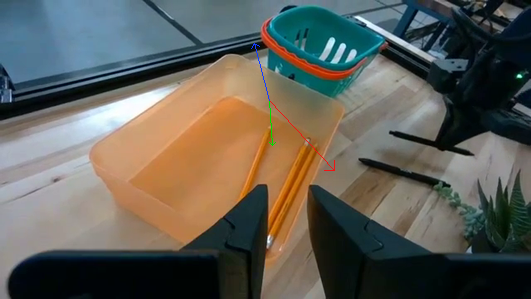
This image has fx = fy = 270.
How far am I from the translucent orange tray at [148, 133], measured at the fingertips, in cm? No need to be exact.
About 23 cm from the translucent orange tray at [148, 133].

